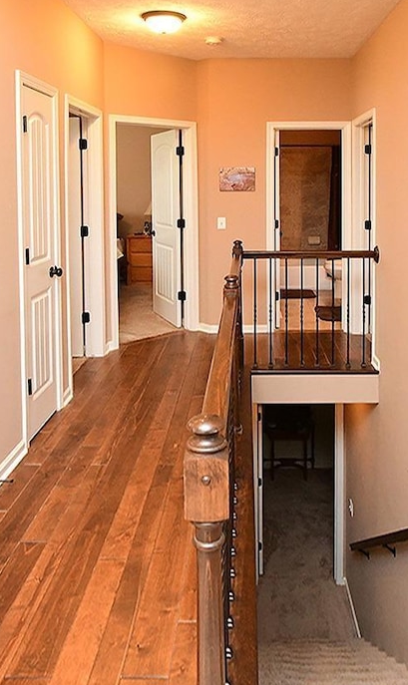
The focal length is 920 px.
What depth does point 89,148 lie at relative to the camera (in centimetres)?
796

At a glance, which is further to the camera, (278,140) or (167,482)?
(278,140)

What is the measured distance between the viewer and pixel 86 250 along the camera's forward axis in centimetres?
811

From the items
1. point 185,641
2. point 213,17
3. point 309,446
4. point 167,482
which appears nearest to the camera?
point 185,641

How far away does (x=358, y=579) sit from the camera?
797 cm

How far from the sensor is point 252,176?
8.90m

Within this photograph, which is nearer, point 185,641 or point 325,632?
point 185,641

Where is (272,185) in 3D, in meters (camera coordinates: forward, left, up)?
(8.92, -0.66, 1.49)

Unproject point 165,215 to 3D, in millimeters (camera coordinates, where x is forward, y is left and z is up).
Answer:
(9651, 397, 1295)

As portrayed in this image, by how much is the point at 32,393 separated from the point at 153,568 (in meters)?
2.24

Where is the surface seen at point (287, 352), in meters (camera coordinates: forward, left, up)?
(7.68, -0.70, -0.08)

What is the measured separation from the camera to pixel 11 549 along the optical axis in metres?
3.95

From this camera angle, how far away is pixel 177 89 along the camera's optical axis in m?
8.76

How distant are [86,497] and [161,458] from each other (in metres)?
0.71

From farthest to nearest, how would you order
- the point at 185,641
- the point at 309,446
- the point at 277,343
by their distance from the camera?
the point at 309,446
the point at 277,343
the point at 185,641

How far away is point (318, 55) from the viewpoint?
337 inches

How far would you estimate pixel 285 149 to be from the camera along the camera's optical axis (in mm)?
13243

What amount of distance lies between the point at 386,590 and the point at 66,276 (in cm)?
330

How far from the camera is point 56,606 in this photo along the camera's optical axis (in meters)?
3.38

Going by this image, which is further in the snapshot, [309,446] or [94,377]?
[309,446]

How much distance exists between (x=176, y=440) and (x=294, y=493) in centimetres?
576

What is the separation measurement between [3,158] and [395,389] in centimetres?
302

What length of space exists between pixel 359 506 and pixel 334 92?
385 cm
